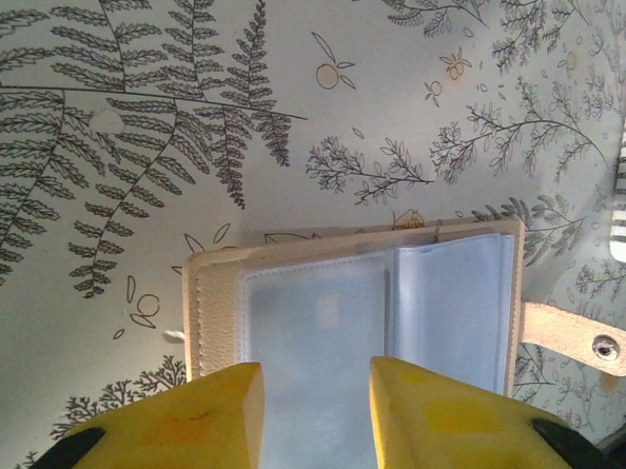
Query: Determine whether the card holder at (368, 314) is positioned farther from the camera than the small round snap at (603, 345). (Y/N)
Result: N
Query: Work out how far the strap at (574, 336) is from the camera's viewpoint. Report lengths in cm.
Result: 19.2
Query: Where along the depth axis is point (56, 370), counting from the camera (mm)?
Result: 98
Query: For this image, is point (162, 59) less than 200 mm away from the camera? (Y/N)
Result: Y
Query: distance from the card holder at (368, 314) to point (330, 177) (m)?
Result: 0.048
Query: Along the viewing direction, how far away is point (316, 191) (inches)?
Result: 5.3
